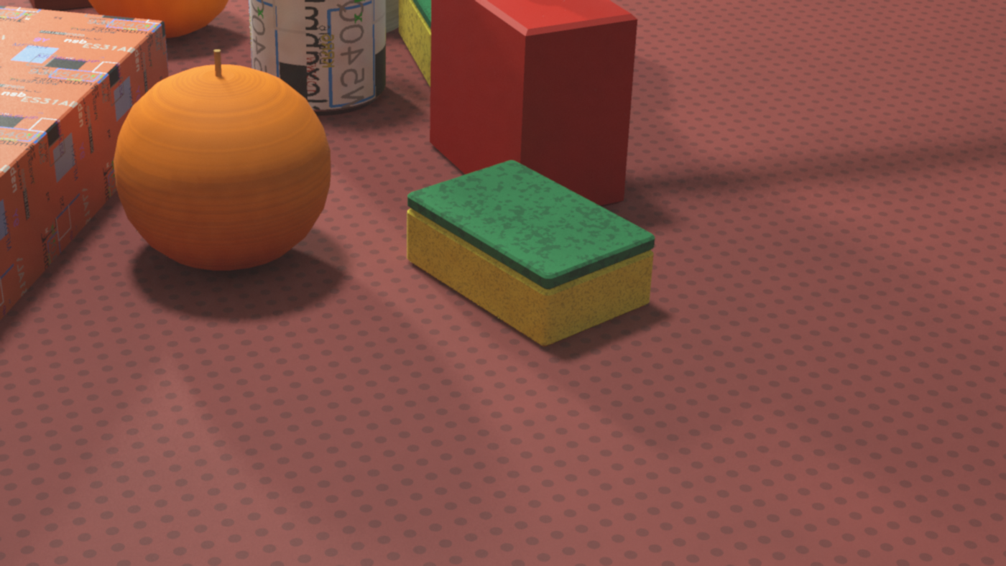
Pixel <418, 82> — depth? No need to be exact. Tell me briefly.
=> The range from the camera to pixel <418, 82> is 32 inches.
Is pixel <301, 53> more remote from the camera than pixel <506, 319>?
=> yes
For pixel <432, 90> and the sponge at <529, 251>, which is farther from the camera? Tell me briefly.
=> Of pixel <432, 90> and the sponge at <529, 251>, the more distant from the viewpoint is pixel <432, 90>.
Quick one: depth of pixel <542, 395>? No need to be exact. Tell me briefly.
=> From the lens, pixel <542, 395> is about 22 inches away.
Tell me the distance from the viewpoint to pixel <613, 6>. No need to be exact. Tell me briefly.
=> The z-distance from the camera to pixel <613, 6> is 26 inches.
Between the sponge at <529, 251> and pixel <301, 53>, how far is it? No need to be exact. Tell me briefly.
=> The direct distance between pixel <301, 53> and the sponge at <529, 251> works out to 8 inches.
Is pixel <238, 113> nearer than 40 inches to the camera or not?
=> yes
